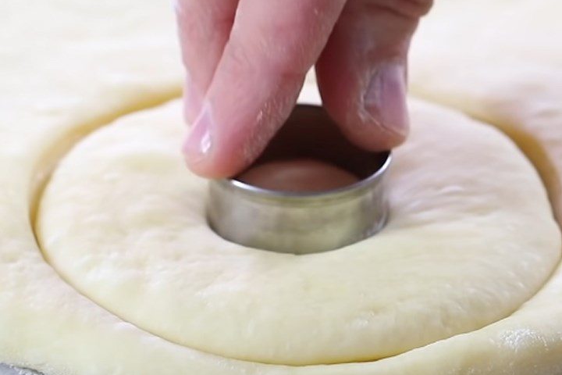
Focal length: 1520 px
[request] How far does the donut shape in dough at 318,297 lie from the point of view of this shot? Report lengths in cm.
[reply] about 23.5 cm
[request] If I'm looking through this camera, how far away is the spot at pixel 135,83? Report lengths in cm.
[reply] about 29.9 cm
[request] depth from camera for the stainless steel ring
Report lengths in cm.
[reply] about 24.2 cm
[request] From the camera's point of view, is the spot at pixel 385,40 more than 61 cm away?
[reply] nope
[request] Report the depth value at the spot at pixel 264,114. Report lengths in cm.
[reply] about 23.6 cm
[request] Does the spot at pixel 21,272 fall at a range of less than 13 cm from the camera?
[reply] nope
